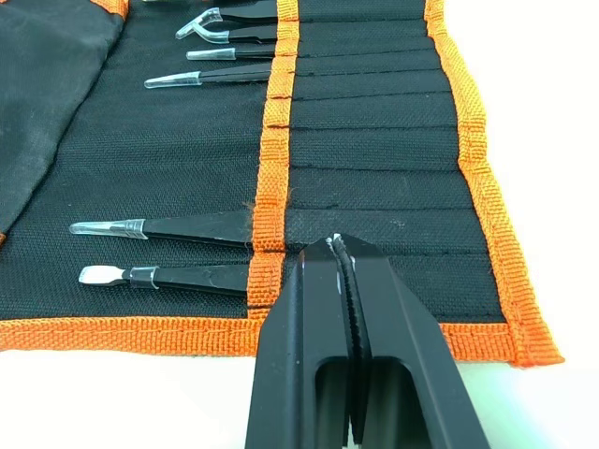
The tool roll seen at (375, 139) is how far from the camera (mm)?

131

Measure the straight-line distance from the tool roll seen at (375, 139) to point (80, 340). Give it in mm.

112

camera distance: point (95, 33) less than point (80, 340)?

no

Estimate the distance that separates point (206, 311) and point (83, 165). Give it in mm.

81

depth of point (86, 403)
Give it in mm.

94

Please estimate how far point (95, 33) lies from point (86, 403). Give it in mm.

170

